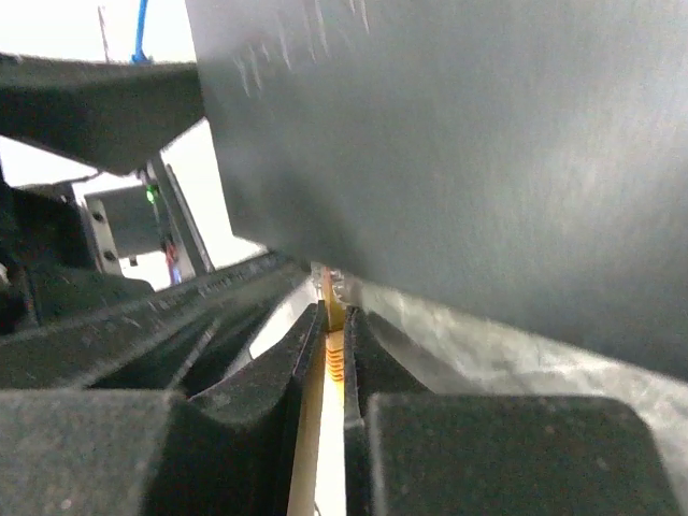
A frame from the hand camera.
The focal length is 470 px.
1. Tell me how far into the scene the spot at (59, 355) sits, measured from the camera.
11.7 cm
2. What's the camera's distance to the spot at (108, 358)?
12.1 cm
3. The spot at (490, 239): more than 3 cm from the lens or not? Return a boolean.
true
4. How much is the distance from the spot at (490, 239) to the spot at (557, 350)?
3.8 cm
